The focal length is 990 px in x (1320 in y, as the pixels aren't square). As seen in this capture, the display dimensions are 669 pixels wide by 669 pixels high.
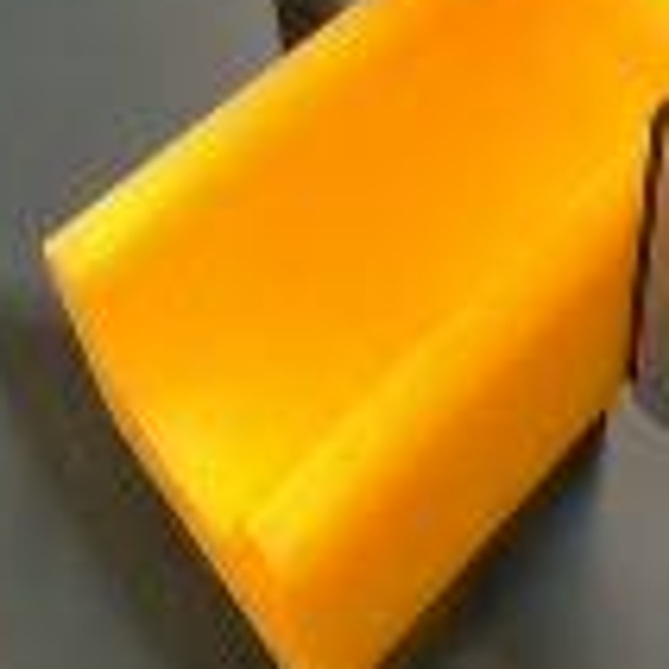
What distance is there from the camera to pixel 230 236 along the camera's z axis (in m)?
0.131

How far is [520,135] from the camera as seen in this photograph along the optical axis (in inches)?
5.50

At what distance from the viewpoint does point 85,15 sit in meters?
0.360

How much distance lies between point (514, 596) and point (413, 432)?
0.129 metres

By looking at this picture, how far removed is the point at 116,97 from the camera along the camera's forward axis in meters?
0.338

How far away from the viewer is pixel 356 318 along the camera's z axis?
0.423 ft

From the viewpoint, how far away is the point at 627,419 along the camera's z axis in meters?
0.253

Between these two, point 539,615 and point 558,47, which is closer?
point 558,47

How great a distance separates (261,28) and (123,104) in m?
0.050

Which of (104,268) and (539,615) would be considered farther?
(539,615)

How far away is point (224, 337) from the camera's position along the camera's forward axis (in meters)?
0.127

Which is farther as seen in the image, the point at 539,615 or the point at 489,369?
the point at 539,615

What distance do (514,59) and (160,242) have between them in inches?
2.16

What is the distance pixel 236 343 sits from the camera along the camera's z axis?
127 millimetres

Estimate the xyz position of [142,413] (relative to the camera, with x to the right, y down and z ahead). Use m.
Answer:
(-0.023, 0.007, 0.125)

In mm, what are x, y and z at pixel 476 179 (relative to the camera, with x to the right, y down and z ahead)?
(20, -16, 137)

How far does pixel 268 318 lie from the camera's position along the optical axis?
0.128m

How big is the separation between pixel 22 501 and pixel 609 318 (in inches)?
7.12

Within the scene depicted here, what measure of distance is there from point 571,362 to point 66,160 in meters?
0.229

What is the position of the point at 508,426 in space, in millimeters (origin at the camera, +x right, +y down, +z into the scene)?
(23, 9, 127)

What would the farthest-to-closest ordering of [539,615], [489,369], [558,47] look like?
[539,615] > [558,47] > [489,369]

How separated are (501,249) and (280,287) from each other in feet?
0.096

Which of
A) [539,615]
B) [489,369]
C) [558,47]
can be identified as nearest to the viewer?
[489,369]
